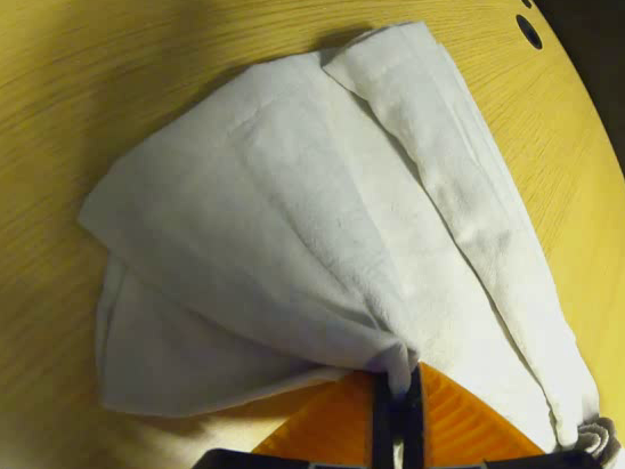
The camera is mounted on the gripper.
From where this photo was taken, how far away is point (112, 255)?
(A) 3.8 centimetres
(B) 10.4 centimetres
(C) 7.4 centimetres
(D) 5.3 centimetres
(B)
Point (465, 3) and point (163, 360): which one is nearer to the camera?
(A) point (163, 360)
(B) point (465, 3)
(A)
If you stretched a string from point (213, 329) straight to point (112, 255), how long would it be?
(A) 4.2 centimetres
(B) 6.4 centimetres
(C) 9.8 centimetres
(A)
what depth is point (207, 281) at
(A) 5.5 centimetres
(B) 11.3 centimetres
(B)
